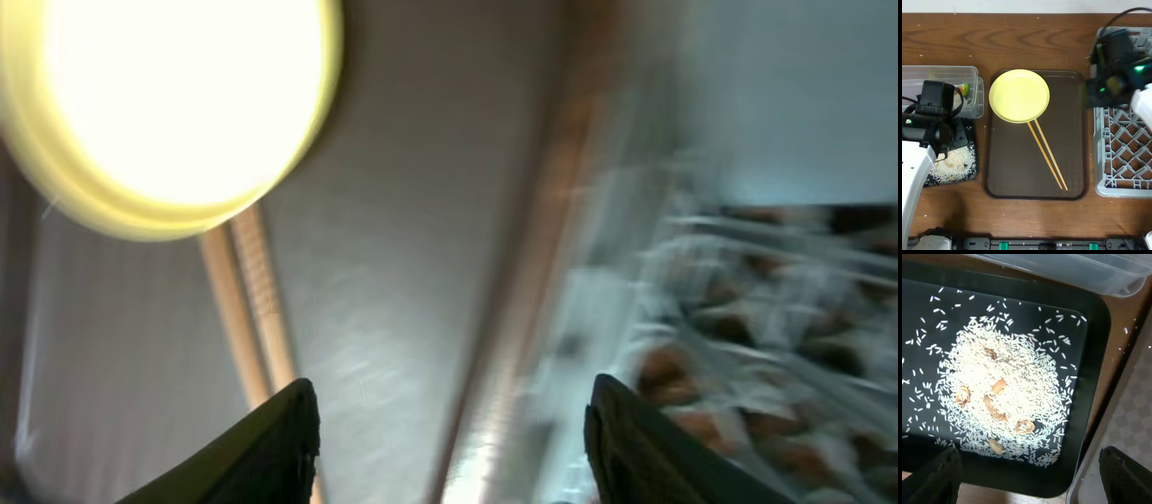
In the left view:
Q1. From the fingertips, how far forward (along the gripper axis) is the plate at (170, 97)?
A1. That'd be 0.195 m.

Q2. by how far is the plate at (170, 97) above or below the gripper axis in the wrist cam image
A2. It's 0.044 m up.

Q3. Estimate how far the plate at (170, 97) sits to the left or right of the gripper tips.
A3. Probably 0.156 m left.

